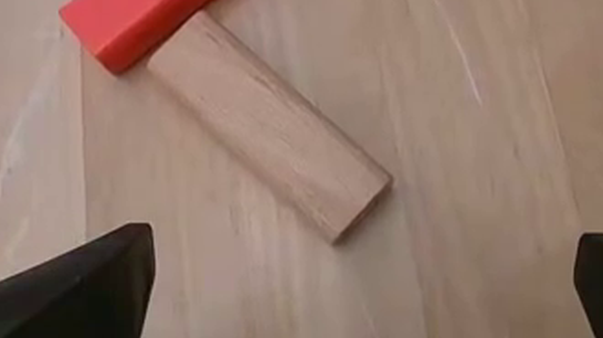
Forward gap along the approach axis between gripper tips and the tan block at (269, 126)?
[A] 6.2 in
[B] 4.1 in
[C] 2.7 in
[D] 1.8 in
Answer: C
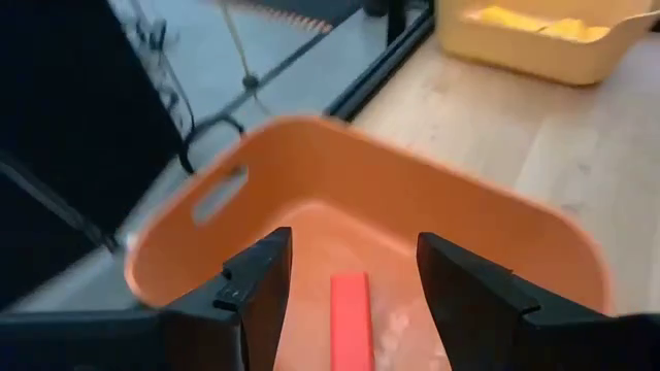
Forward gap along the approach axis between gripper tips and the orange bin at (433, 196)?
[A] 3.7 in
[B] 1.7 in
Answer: A
